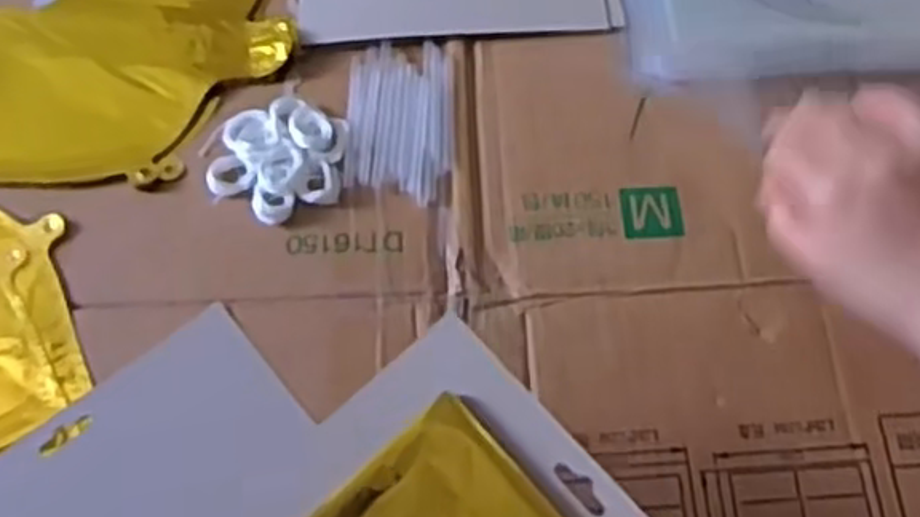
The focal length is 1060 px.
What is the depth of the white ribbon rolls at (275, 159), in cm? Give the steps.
Opposite edges: (204, 176), (344, 176)
Physical span ~ 7.9 cm
Span in pixels = 344 - 204 = 140 px
Depth = focal length * physical span / span in pixels = 1060 * 7.9 / 140 = 59.8 cm
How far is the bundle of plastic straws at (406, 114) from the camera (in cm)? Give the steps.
Opposite edges: (424, 43), (424, 206)
Physical span ~ 9.6 cm
Span in pixels = 206 - 43 = 163 px
Depth = focal length * physical span / span in pixels = 1060 * 9.6 / 163 = 62.4 cm
